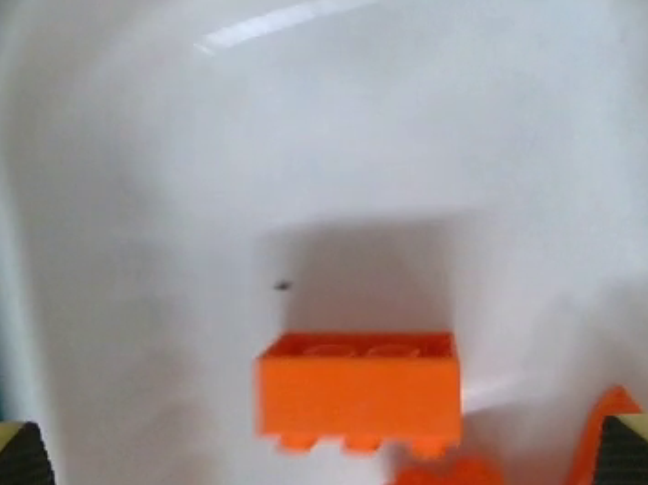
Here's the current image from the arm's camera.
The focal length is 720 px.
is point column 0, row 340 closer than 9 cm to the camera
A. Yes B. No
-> B
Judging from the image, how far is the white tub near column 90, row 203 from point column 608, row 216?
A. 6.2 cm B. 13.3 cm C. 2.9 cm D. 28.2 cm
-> B
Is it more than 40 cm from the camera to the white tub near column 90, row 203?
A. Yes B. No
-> B
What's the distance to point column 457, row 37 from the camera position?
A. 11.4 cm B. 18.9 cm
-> B
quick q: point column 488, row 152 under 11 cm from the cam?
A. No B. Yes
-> A
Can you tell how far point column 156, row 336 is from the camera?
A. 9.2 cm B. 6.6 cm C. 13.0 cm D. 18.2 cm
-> D
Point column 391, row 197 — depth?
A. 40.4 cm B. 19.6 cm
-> B
